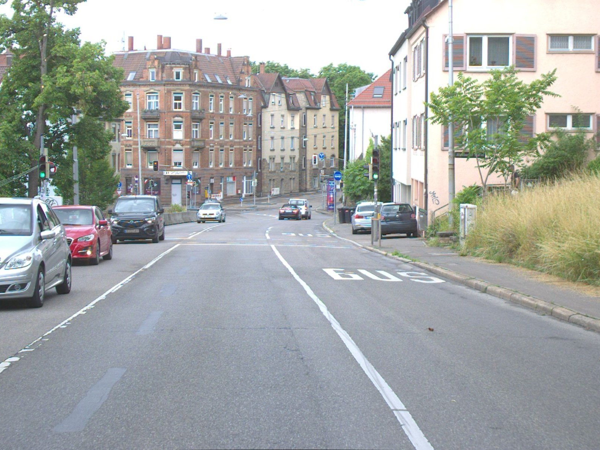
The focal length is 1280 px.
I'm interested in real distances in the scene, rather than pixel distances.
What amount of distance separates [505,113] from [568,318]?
25.7m

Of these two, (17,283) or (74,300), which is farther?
(74,300)

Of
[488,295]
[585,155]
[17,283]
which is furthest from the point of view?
[585,155]

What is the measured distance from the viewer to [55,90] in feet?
193

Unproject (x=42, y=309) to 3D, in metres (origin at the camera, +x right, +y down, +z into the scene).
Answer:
(-3.67, 1.19, 18.28)

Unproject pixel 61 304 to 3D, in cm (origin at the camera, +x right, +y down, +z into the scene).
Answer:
(-352, 117, 1895)

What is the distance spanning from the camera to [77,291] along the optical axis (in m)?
21.5

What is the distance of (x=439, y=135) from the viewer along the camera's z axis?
48451 millimetres

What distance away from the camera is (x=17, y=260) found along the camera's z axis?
59.9 feet

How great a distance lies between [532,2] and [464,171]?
28.7ft

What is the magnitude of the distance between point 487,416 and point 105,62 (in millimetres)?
54647

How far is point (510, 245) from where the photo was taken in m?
30.6

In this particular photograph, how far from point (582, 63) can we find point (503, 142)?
9.77 meters

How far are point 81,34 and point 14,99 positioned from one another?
4701 millimetres

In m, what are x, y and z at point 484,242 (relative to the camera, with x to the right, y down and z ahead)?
(5.12, 0.47, 35.70)

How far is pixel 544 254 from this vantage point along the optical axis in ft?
89.8

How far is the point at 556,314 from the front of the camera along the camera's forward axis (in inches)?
728

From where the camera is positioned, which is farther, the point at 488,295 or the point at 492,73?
the point at 492,73

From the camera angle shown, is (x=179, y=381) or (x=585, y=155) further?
(x=585, y=155)

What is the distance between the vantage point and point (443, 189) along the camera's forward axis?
48.6 meters

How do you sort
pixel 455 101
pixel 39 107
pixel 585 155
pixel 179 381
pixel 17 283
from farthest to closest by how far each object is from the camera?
pixel 39 107 > pixel 585 155 > pixel 455 101 > pixel 17 283 > pixel 179 381

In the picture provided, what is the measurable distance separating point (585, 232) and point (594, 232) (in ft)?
0.72

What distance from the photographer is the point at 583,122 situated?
48.4 meters
